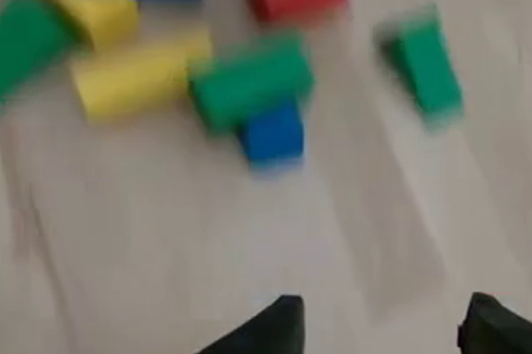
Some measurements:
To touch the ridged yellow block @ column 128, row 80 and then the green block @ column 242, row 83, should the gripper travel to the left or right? right
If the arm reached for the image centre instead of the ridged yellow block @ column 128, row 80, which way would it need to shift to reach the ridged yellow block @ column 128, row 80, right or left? left
